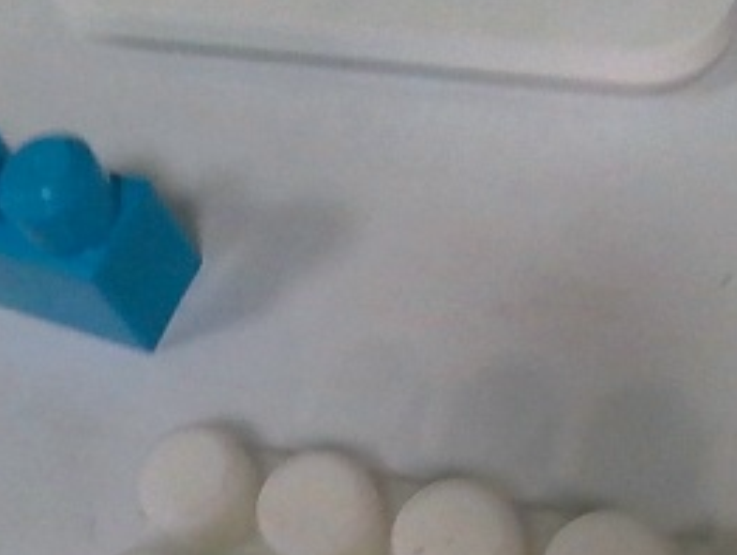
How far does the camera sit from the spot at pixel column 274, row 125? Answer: about 34.2 cm
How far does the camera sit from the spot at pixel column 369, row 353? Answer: about 28.9 cm
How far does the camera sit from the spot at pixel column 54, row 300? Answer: about 29.7 cm
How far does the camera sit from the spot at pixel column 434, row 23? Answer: about 32.5 cm
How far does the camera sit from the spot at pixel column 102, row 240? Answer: about 27.5 cm
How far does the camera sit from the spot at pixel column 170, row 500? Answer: about 24.5 cm
